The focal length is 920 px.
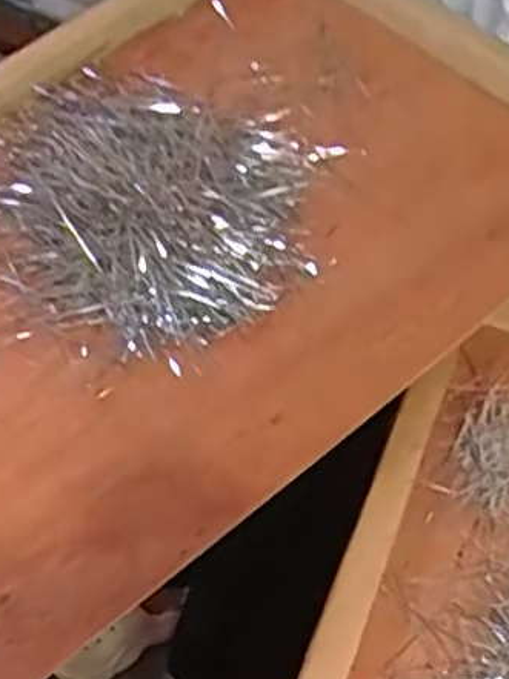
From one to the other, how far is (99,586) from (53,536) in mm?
32

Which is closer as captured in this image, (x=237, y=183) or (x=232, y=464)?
(x=232, y=464)

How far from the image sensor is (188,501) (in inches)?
16.71

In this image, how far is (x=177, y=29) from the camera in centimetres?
61.8

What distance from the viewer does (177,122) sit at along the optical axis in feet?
1.78

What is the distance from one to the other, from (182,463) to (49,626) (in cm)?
10.0

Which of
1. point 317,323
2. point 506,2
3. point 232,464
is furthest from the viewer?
point 506,2

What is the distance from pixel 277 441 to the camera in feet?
1.46

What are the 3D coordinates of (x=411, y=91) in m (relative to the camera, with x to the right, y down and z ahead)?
(0.089, -0.140, 0.593)

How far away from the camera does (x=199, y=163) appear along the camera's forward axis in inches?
20.76

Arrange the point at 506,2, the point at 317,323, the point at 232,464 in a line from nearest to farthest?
the point at 232,464 → the point at 317,323 → the point at 506,2

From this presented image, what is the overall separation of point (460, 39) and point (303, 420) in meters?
0.28

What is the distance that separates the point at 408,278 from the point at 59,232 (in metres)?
0.18

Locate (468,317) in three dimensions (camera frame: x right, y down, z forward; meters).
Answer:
(0.109, -0.008, 0.500)

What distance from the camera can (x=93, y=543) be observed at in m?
0.41

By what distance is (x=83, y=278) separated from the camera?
0.48 metres

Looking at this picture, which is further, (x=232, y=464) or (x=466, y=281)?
(x=466, y=281)

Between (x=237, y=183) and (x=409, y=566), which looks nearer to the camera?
(x=409, y=566)

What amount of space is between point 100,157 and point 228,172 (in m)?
0.07

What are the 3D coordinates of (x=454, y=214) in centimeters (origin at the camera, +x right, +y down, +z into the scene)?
(10.6, -6.4, 53.6)

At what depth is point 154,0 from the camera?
24.41 inches

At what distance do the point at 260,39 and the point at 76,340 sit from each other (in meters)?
0.25

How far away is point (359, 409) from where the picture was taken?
1.528ft
